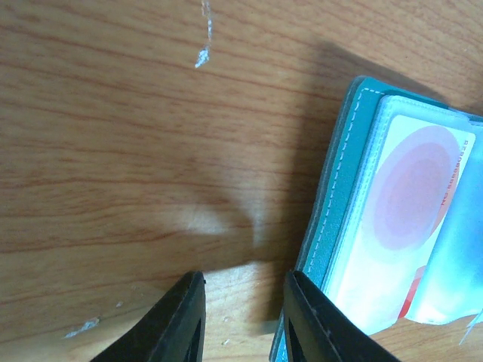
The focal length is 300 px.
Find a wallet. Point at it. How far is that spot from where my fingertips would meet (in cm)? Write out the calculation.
Where the fingertips would meet: at (243, 289), depth ≈ 9.5 cm
Wallet: at (391, 249), depth ≈ 10.6 cm
Ahead = object depth − fingertip depth = 10.6 − 9.5 = 1.1 cm
Right of the fingertips ≈ 5.4 cm
Down from the fingertips ≈ -1.0 cm
Distance = √(ahead² + right² + down²) = √(1.1² + 5.4² + (-1.0)²) = 5.6 cm
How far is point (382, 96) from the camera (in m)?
0.083
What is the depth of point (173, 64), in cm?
7.4
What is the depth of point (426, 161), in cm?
10.0
